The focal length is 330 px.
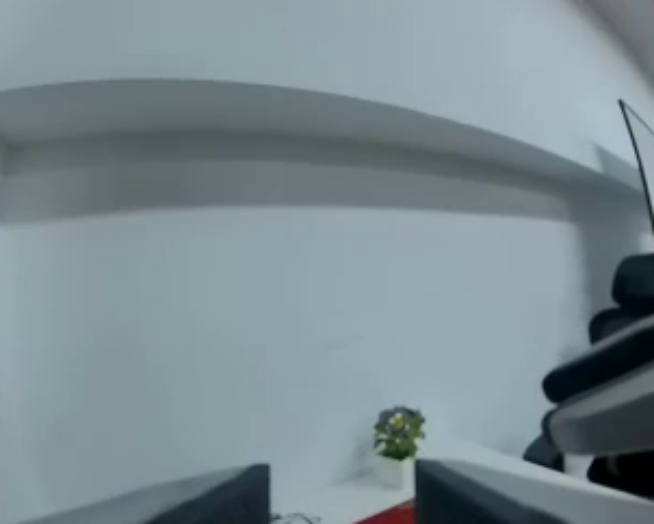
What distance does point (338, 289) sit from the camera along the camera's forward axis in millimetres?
629

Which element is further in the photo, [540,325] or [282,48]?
[540,325]

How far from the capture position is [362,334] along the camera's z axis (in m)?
0.63

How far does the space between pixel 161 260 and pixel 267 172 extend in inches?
9.95

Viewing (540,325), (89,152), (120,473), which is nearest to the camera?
(120,473)

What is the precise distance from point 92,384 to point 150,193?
12.86 inches

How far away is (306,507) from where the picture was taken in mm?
478

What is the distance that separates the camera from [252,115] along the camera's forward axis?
1.796 feet

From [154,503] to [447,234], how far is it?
0.80 metres

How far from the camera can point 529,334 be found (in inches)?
33.63

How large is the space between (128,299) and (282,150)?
1.284 feet

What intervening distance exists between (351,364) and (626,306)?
85.5 cm

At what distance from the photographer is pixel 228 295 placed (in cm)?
54.2

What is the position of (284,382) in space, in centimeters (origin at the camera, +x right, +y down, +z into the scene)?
(-7.6, 21.4, 55.2)

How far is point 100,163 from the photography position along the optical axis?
19.38 inches

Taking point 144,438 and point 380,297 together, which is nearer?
point 144,438

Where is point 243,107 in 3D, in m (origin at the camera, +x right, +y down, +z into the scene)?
(-0.137, -0.259, 0.519)

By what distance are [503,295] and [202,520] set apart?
3.042 ft

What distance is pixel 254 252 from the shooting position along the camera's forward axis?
575 mm

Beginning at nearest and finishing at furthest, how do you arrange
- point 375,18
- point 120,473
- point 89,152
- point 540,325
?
point 120,473
point 89,152
point 375,18
point 540,325

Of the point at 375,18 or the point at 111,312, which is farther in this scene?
the point at 375,18

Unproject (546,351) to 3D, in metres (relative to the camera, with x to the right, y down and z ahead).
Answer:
(0.692, 0.266, 0.884)

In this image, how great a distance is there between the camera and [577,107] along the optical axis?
975 millimetres
